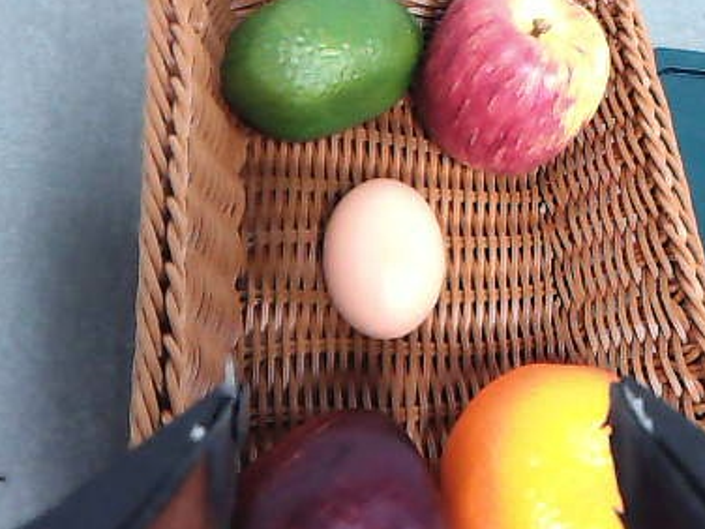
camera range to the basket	14 inches
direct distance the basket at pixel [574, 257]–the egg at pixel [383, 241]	4 inches
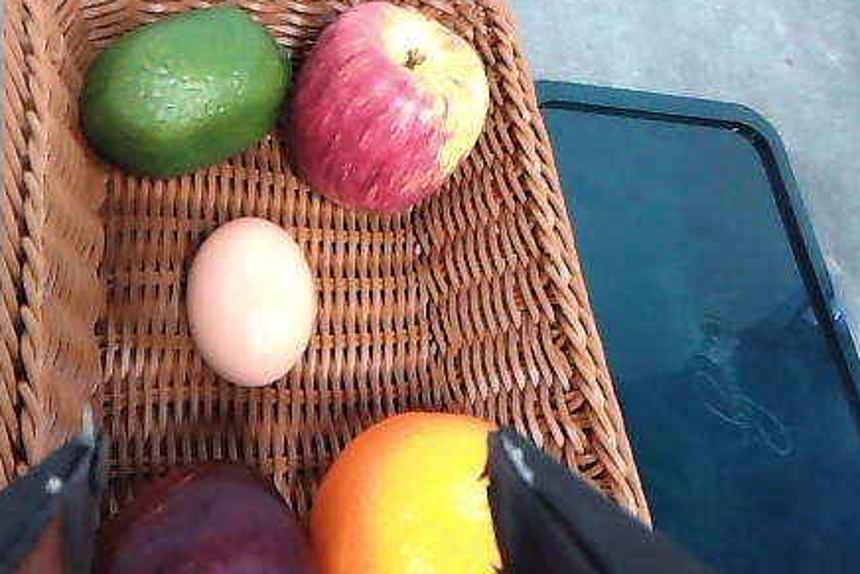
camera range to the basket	14 inches
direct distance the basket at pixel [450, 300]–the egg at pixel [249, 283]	4 inches
